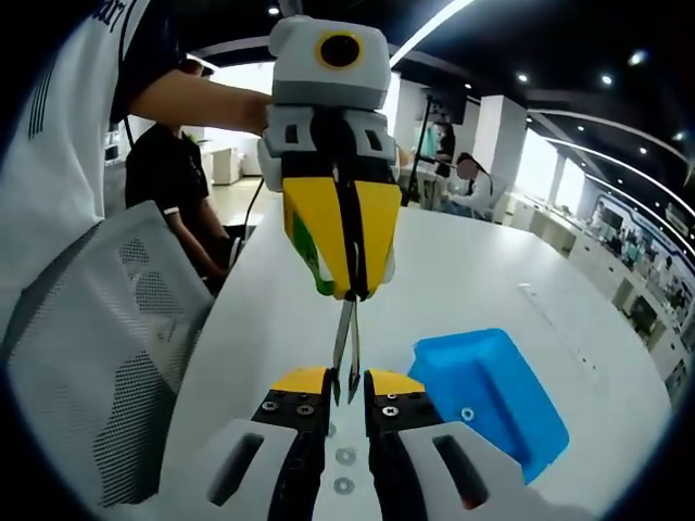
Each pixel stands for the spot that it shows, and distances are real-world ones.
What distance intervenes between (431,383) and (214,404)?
0.197 metres

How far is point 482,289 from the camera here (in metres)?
0.386

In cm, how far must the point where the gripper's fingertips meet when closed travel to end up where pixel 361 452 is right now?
9.6

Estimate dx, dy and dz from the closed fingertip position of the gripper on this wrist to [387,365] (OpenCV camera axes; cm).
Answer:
(3.6, 4.7, 10.5)

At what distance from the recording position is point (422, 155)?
5.660 ft

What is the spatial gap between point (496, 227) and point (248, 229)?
3.463ft

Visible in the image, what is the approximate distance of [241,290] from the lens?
0.302 m

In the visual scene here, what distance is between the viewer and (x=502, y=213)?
3208 mm

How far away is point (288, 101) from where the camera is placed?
0.118m

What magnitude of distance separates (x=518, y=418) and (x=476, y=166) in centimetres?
222.0

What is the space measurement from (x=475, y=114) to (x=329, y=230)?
15.889ft

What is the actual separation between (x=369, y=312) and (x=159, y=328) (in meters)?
0.274

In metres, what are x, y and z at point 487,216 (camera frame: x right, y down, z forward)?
(1.345, -0.483, 1.937)

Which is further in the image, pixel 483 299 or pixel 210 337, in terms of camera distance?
pixel 483 299

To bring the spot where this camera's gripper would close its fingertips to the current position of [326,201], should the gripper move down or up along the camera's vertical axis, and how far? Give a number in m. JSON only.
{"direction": "up", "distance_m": 0.090}

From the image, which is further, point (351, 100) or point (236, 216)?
point (236, 216)

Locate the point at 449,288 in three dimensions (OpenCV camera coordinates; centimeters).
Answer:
(17.3, 4.0, 37.6)

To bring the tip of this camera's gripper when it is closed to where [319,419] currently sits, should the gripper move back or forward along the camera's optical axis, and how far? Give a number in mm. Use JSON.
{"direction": "back", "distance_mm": 60}

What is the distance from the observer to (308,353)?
23.3 cm

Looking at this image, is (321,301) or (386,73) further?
(321,301)

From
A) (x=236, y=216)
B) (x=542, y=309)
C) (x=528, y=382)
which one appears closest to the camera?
(x=528, y=382)

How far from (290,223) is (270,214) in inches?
19.99

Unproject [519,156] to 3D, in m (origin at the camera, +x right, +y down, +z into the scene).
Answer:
(3.140, -2.019, 3.037)

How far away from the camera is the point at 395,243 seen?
1.635 feet

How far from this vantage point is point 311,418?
0.065 m

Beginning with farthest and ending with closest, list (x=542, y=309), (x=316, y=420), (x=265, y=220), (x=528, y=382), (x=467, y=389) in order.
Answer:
(x=265, y=220) → (x=542, y=309) → (x=467, y=389) → (x=528, y=382) → (x=316, y=420)

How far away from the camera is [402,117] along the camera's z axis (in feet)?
11.447
